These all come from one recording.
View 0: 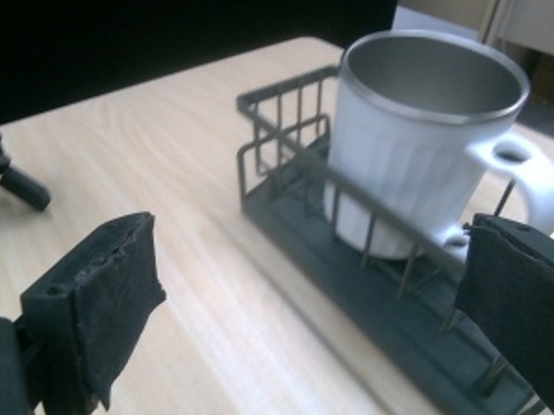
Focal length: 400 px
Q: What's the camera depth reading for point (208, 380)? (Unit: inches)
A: 9.2 inches
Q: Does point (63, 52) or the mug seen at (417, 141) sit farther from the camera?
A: Point (63, 52)
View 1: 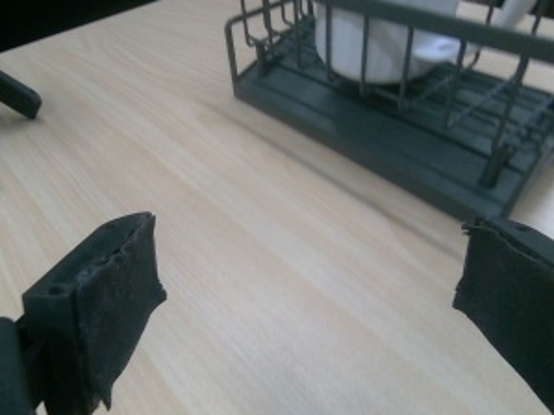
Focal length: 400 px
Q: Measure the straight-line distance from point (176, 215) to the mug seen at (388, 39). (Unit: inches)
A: 6.2 inches
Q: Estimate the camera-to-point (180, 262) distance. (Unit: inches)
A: 8.6 inches
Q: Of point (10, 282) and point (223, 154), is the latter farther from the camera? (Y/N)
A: Y
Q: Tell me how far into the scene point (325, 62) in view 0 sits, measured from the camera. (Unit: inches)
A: 22.2 inches
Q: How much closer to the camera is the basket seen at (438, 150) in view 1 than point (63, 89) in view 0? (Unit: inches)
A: 24.3 inches
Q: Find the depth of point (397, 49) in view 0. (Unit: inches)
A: 8.8 inches
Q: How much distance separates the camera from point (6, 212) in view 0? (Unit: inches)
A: 13.4 inches
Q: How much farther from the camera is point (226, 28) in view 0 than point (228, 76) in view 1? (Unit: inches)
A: 26.7 inches
